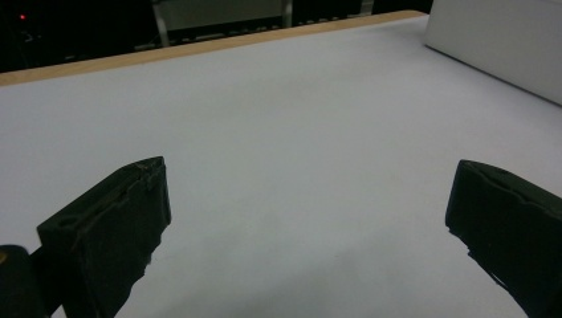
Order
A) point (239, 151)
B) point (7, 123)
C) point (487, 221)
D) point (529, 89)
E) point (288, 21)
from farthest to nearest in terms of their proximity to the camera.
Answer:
point (288, 21) → point (529, 89) → point (7, 123) → point (239, 151) → point (487, 221)

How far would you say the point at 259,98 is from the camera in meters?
0.311

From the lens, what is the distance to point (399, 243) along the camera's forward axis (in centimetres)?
18.2

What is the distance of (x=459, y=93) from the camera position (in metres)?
0.328

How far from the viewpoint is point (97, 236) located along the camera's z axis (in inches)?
2.38

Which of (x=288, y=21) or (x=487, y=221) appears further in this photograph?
(x=288, y=21)

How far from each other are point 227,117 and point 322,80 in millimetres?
131

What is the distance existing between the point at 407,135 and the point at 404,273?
140 mm

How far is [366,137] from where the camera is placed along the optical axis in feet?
0.865

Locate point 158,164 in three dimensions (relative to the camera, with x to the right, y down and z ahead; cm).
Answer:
(-3.7, 0.2, 8.5)

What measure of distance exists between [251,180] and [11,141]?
21.8 centimetres

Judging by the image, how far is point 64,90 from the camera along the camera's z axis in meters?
0.316

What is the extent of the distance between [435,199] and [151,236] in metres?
0.198

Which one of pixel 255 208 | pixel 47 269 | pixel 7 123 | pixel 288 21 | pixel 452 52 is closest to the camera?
pixel 47 269

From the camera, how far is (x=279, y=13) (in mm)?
1809

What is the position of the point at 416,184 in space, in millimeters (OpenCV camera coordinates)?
(104, 19, 220)

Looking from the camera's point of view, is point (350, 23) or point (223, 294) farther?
point (350, 23)

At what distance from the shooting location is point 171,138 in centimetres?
25.7

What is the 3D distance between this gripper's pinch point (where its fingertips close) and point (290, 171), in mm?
115

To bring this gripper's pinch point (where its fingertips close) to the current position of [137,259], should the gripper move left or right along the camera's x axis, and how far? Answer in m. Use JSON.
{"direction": "left", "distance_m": 0.047}

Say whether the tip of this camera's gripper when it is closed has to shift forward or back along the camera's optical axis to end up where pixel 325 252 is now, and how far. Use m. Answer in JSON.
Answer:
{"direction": "forward", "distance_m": 0.063}

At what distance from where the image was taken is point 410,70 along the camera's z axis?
0.369 m

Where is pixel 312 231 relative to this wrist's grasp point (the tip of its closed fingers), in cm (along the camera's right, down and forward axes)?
(1.1, 3.9, 7.4)

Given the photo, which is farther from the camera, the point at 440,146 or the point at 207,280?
the point at 440,146

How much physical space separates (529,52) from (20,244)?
486 mm

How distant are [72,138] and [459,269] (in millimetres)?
316

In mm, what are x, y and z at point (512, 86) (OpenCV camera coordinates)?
(276, -87, 340)
